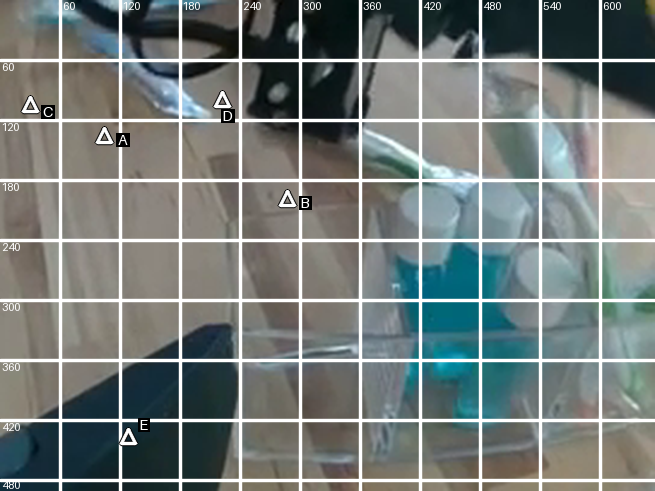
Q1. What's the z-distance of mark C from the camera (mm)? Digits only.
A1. 456

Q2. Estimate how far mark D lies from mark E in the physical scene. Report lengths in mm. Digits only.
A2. 412

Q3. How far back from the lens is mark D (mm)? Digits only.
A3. 472

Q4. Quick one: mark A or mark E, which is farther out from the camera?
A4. mark A

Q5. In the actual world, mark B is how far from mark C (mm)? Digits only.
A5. 162

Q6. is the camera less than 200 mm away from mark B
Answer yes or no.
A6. no

